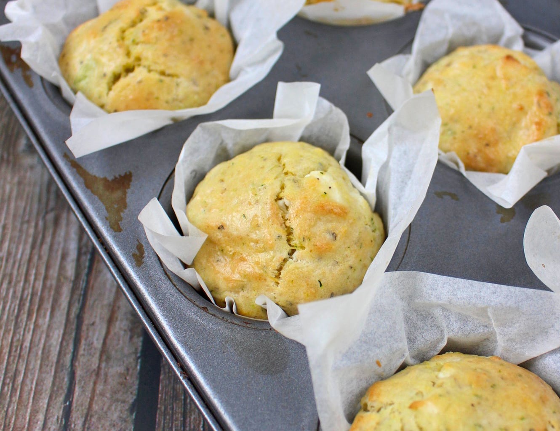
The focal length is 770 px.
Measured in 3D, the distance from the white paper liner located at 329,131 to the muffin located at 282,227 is 59 mm.
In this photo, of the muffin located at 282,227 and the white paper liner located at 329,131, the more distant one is the white paper liner.
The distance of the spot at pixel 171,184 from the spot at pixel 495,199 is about 120 mm.
